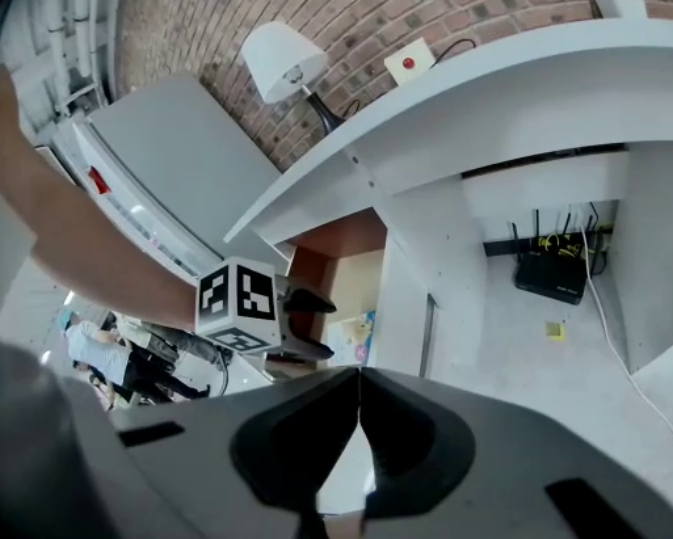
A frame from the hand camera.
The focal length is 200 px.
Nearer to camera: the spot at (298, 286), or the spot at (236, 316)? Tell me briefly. I'd say the spot at (236, 316).
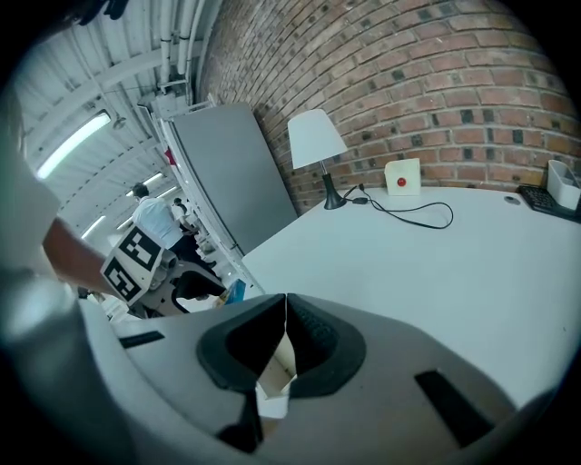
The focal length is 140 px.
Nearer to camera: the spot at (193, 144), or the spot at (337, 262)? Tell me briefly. I'd say the spot at (337, 262).
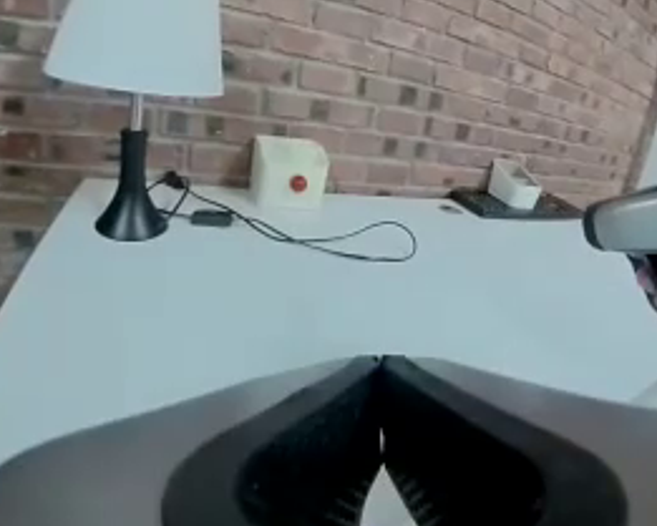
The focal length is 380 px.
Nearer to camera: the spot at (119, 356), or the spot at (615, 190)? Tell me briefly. I'd say the spot at (119, 356).
